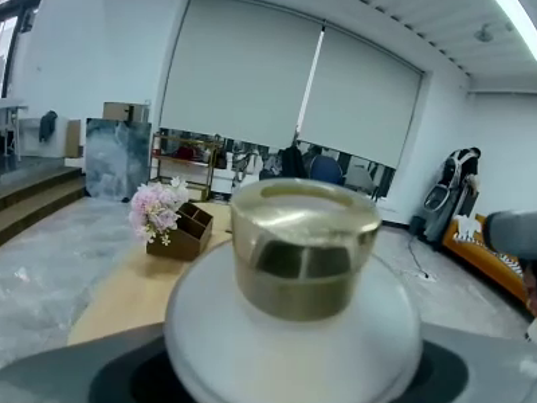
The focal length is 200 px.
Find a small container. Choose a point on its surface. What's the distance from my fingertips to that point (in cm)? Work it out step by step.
Where the fingertips would meet: at (294, 305), depth ≈ 11.0 cm
Small container: at (296, 315), depth ≈ 6.3 cm
Forward = object depth - fingertip depth = 6.3 - 11.0 = -4.7 cm
Right of the fingertips ≈ -0.3 cm
Down from the fingertips ≈ -1.9 cm
Total distance = √(forward² + right² + down²) = √((-4.7)² + (-0.3)² + (-1.9)²) = 5.1 cm
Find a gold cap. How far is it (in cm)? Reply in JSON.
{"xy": [305, 243], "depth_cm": 6.0}
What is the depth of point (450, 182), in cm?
217.7
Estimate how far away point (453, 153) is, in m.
2.224
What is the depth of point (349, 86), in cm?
223.6
